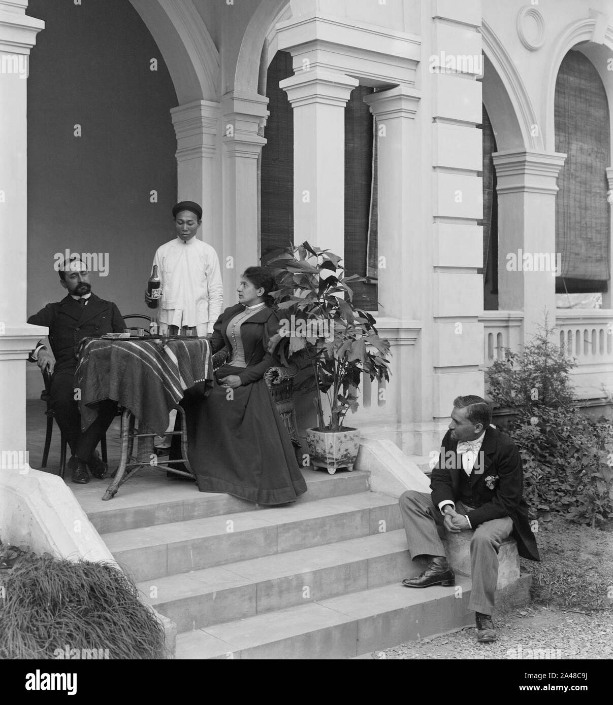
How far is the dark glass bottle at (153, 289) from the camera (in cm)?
684.0
